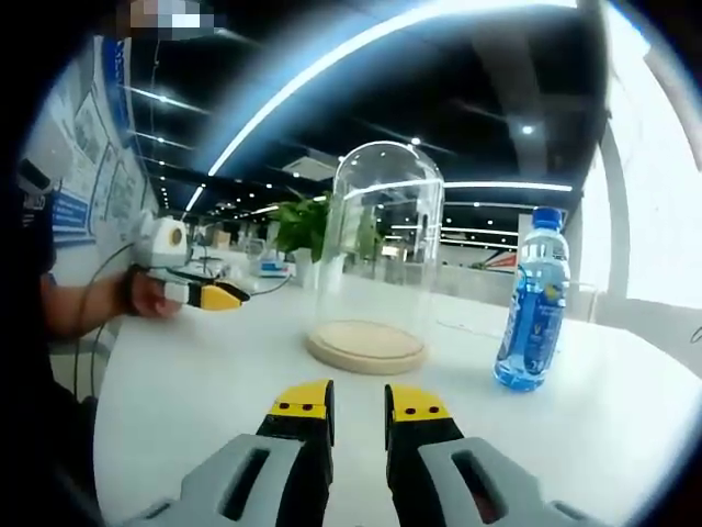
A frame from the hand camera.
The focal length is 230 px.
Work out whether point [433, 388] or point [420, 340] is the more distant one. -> Point [420, 340].
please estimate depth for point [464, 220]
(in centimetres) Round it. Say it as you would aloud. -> Four hundred sixty-eight centimetres.
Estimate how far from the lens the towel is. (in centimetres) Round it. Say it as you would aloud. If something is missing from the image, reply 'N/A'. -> N/A
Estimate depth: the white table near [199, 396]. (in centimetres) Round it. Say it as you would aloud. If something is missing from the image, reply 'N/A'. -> Thirteen centimetres.
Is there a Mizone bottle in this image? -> Yes.
